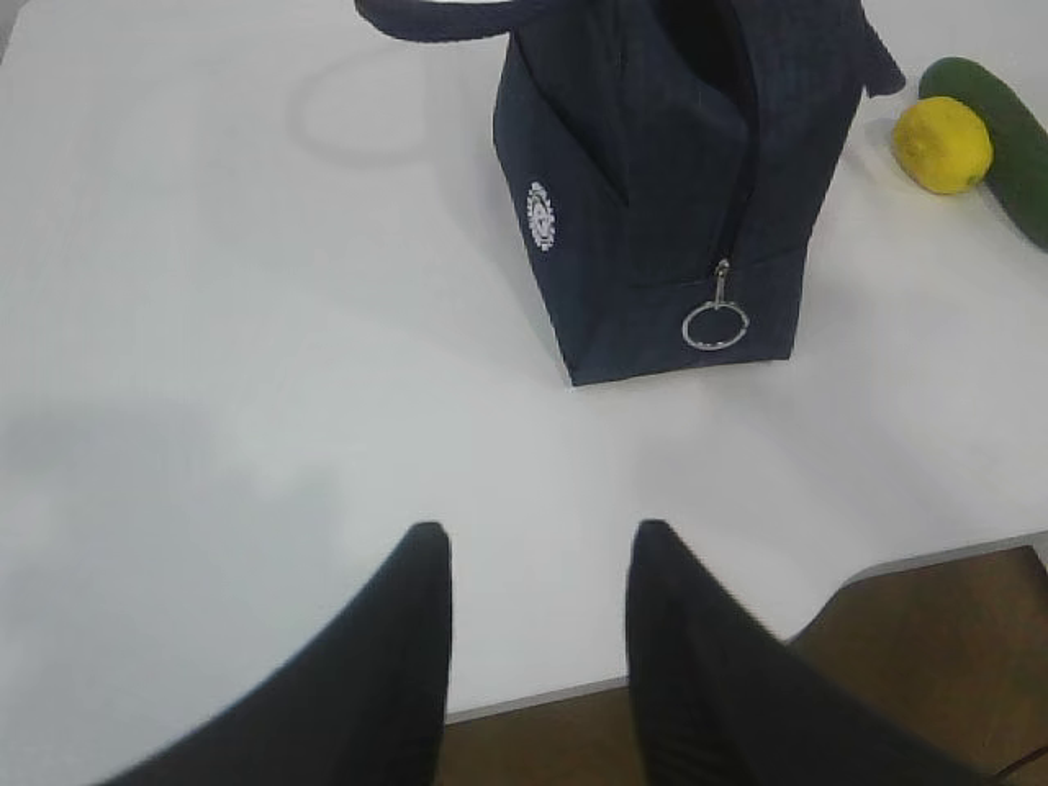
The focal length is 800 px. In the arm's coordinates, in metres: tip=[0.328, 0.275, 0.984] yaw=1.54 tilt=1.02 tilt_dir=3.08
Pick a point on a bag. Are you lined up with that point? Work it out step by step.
Bag: pixel (672, 131)
Where the gripper would land if it went straight down: below the image
Error right in the image: about 0.056 m
Error up in the image: about 0.209 m
Image right, in the arm's axes = (cos(yaw), sin(yaw)) = (cos(1.54), sin(1.54)) = (0.031, 1.000)
Image up, in the arm's axes = (-sin(yaw), cos(yaw)) = (-1.000, 0.031)
Move = error right * image right + error up * image up = 0.056 * (0.031, 1.000) + 0.209 * (-1.000, 0.031) = (-0.207, 0.062) m
Target = tip + move = (0.328, 0.275) + (-0.207, 0.062) = (0.121, 0.337) m
Distance to move = sqrt((-0.207)^2 + 0.062^2) = 0.216 m
Lined up (within 0.02 m)? 0.216 >= 0.02, so no
